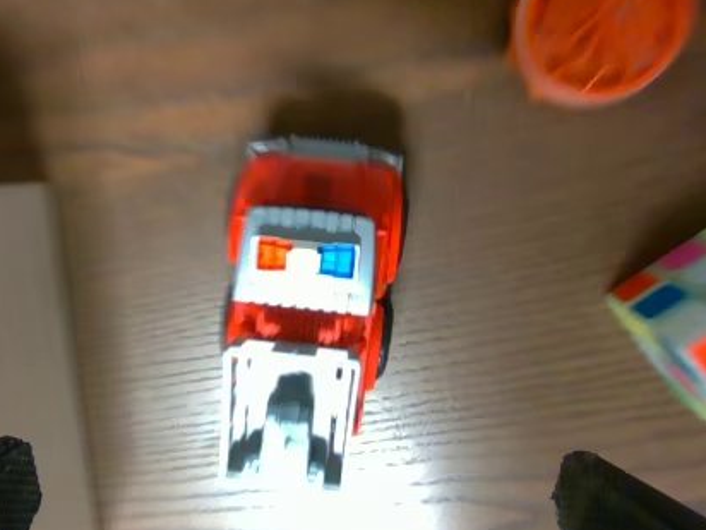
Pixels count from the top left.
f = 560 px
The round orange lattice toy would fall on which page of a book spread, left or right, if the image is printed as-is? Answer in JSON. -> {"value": "right"}
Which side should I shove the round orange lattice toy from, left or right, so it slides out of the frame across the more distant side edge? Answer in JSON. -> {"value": "right"}
